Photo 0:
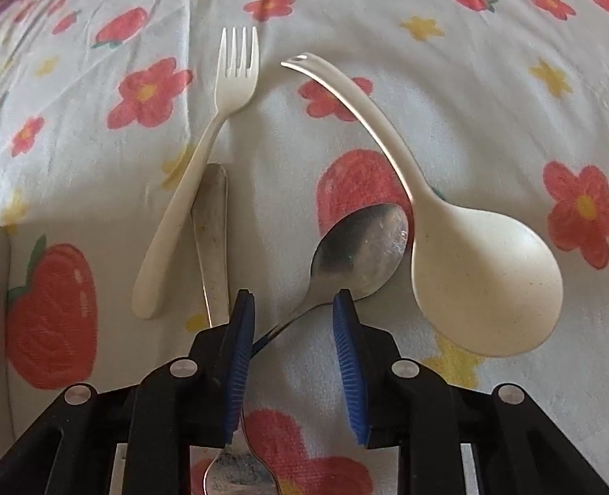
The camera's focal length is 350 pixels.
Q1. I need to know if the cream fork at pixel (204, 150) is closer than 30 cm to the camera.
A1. yes

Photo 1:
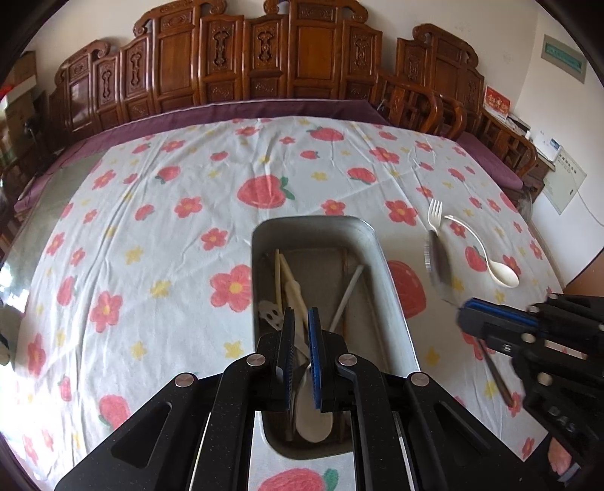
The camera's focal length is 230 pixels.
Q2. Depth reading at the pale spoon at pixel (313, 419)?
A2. 15.3 cm

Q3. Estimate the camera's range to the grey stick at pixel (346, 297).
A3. 23.6 cm

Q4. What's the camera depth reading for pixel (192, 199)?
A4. 31.3 cm

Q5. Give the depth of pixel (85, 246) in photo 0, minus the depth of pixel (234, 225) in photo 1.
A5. -13.5 cm

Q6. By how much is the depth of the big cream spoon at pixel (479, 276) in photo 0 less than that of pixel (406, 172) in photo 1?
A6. 28.3 cm

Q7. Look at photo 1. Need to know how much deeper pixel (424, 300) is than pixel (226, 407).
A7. 18.8 cm

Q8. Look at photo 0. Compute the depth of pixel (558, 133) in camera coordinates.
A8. 14.2 cm

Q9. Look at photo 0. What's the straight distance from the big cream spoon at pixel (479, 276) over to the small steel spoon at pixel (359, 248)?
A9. 4.7 cm

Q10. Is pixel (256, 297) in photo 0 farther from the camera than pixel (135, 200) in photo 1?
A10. no

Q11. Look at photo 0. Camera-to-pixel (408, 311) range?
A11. 12.8 cm

